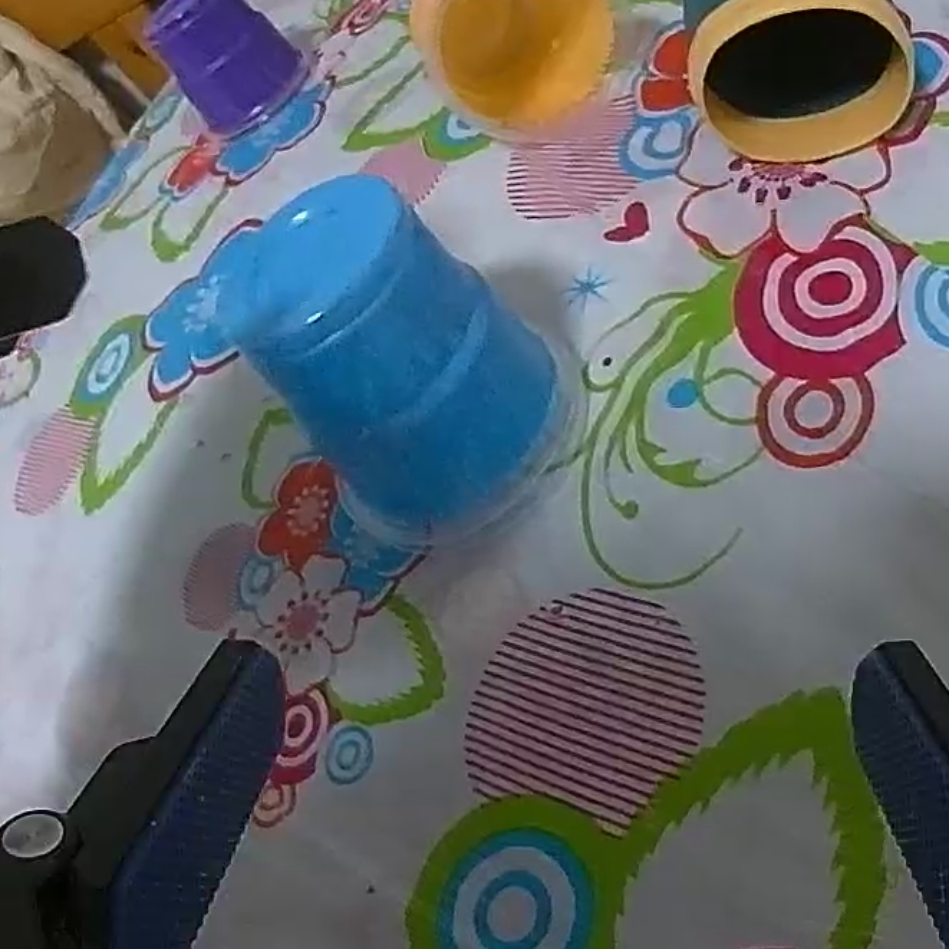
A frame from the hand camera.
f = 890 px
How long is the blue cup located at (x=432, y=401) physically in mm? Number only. 95
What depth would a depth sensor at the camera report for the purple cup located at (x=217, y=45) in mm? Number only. 407
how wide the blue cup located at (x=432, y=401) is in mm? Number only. 56
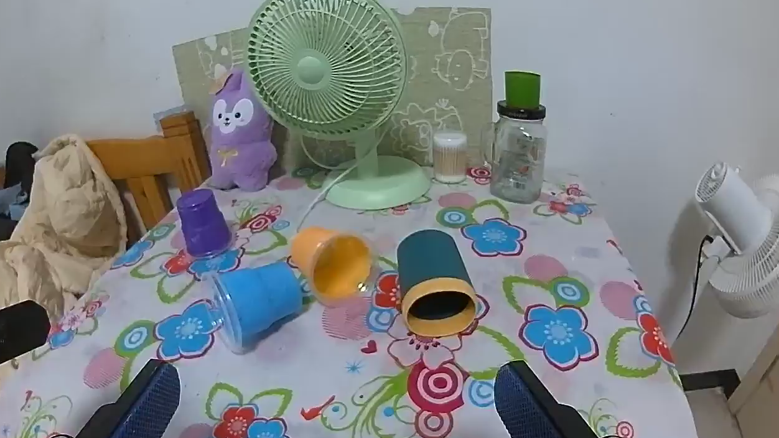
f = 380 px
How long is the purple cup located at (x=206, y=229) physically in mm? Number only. 91
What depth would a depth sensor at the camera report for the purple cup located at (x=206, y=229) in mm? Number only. 481
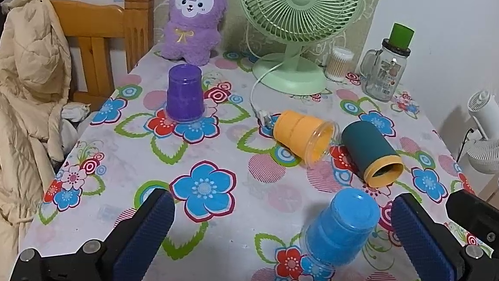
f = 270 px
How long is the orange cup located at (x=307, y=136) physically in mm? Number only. 96
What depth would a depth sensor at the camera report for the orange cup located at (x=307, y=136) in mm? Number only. 364
